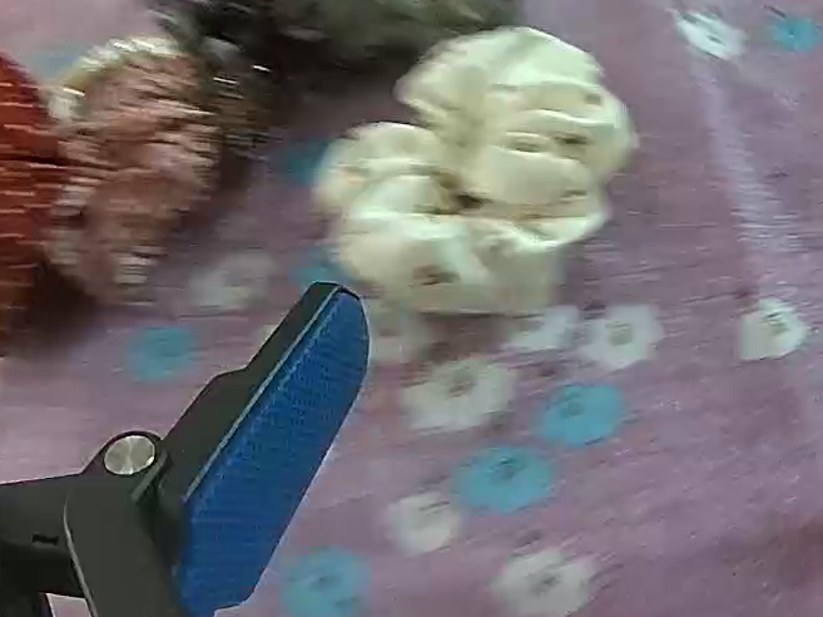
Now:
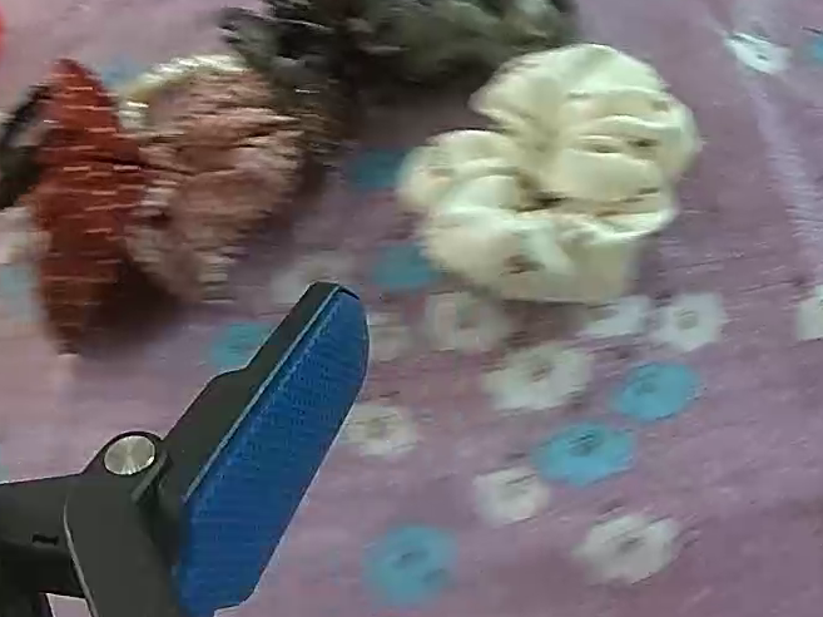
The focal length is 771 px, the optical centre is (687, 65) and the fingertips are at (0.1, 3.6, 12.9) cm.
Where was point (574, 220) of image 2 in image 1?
[493, 225]
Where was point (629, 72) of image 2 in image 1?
[563, 59]
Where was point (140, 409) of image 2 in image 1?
[64, 414]
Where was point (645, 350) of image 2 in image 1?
[572, 367]
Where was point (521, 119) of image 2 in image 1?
[445, 111]
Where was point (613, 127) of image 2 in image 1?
[539, 122]
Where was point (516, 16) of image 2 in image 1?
out of view
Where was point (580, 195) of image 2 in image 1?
[502, 197]
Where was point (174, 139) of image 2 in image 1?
[98, 132]
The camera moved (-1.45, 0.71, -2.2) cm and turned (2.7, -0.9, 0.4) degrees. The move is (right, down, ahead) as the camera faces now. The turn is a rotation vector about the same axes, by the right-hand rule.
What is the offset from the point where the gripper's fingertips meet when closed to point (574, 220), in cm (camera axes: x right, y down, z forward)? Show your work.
Match in image 1: (493, 225)
Lens distortion: small
Corrected for the turn = (493, 225) rotated by (-2.7, 0.9, -0.4) degrees = (505, 264)
Disparity in x = 505 - 574 = -69 px
Pixels from centre = 505 - 687 = -182 px
Depth = (focal length · move right - pixels from centre · move ahead) / disparity = (771 · (-1.45) - (-182) · (-2.2)) / (-69) = (-1117.95 - 400.4) / (-69) = -1518.35 / (-69) = 22.0 cm
Right of the camera = (x - centre x) · depth / focal length = (574 - 687) · 22.0 / 771 = -3.2 cm
Down from the camera = (y - centre y) · depth / focal length = (220 - 65) · 22.0 / 771 = 4.4 cm
Offset = (right, down, depth) - fingertips = (-3.2, 4.4, 22.0) - (0.1, 3.6, 12.9) = (-3.3, 0.8, 9.1) cm
Would the fingertips close on that exact spot? no
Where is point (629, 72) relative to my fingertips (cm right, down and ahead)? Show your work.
Match in image 1: (563, 59)
Lens distortion: small
Corrected for the turn = (563, 59) rotated by (-2.7, 0.9, -0.4) degrees = (575, 96)
Disparity in x = 575 - 629 = -54 px
Pixels from centre = 575 - 687 = -112 px
Depth = (focal length · move right - pixels from centre · move ahead) / disparity = (771 · (-1.45) - (-112) · (-2.2)) / (-54) = (-1117.95 - 246.4) / (-54) = -1364.35 / (-54) = 25.3 cm
Right of the camera = (x - centre x) · depth / focal length = (629 - 687) · 25.3 / 771 = -1.9 cm
Down from the camera = (y - centre y) · depth / focal length = (72 - 65) · 25.3 / 771 = 0.2 cm
Offset = (right, down, depth) - fingertips = (-1.9, 0.2, 25.3) - (0.1, 3.6, 12.9) = (-2.0, -3.4, 12.4) cm
Would the fingertips close on that exact spot? no
